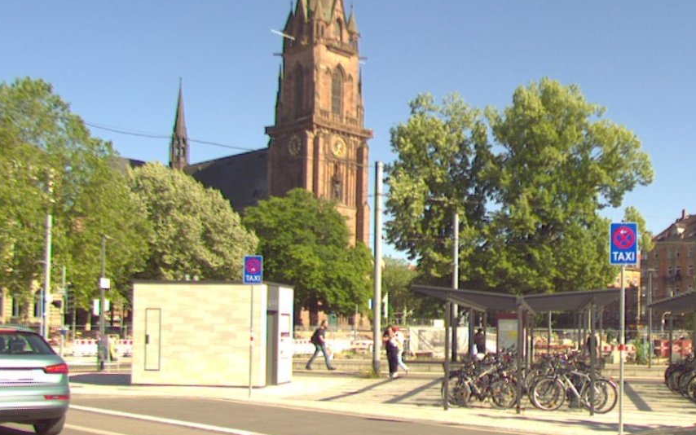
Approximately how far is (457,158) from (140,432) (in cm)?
5808

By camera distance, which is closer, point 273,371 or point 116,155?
point 273,371

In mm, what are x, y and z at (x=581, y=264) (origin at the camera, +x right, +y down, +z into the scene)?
(16596, 3113, 56236)

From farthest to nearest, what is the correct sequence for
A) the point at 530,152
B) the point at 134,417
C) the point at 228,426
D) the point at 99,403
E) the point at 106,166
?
the point at 106,166
the point at 530,152
the point at 99,403
the point at 134,417
the point at 228,426

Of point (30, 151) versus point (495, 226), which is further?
point (30, 151)

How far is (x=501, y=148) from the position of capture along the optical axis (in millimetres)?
65870

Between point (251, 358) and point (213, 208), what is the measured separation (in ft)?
193

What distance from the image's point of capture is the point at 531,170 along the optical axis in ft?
214

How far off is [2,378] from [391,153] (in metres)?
52.8

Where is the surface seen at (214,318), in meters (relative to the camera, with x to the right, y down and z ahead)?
(-3.59, 2.69, 22.78)

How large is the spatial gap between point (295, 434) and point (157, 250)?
67.7m

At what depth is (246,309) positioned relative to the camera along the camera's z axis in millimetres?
22633

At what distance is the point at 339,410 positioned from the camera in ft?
53.3

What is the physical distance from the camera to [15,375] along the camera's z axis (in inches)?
435

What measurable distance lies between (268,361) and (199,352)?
1990 mm

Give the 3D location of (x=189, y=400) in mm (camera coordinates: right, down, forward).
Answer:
(-3623, 4130, 19226)

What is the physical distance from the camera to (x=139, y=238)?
70.4m

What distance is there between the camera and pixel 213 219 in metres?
77.2

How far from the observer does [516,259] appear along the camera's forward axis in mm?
58833

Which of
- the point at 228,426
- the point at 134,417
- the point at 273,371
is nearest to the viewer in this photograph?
the point at 228,426

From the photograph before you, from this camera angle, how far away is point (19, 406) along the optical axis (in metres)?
10.8

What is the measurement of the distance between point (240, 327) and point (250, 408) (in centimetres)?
565

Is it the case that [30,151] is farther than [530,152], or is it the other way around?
[30,151]
